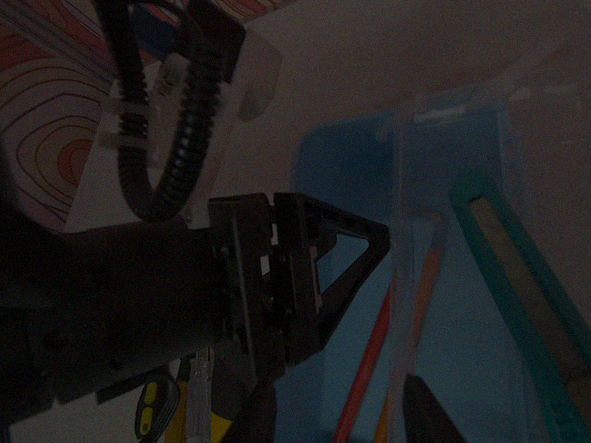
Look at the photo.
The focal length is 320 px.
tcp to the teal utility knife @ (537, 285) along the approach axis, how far 0.056 metres from the fingertips.
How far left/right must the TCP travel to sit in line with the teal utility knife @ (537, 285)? Just about 0.097 metres right.
